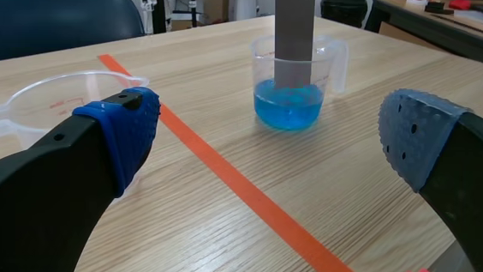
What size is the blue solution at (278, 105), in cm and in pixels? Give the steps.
Real size ≈ 7.1 cm
Edges: (254, 102), (319, 110)
Size in pixels = √((319 - 254)² + (110 - 102)²) = 65 px
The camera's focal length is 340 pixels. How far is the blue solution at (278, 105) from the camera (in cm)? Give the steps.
Distance from the camera = focal length × real size / size in pixels = 340 × 7.1 / 65 = 37.1 cm
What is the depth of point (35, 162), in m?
0.07
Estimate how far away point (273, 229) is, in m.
0.25
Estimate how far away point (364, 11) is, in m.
2.48
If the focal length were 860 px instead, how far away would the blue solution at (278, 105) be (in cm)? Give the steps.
Distance from the camera = focal length × real size / size in pixels = 860 × 7.1 / 65 = 93.9 cm
